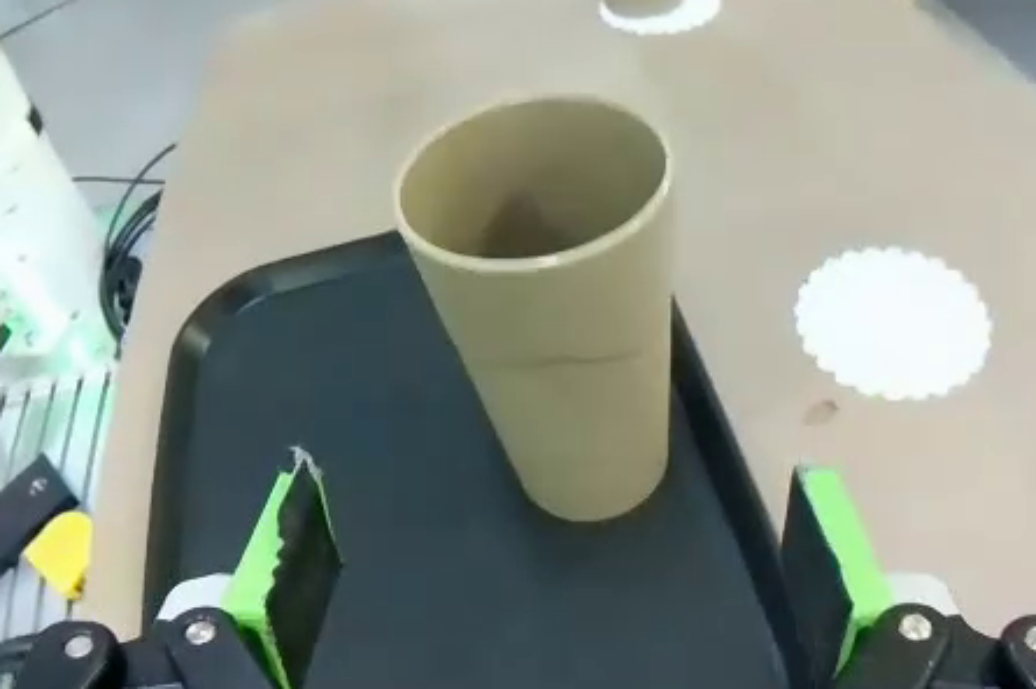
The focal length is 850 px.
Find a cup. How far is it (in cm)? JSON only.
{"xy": [534, 208], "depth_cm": 29.7}
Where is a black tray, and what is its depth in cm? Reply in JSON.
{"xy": [504, 629], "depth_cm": 30.0}
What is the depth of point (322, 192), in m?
0.536
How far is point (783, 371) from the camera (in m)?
0.374
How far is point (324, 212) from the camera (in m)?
0.519
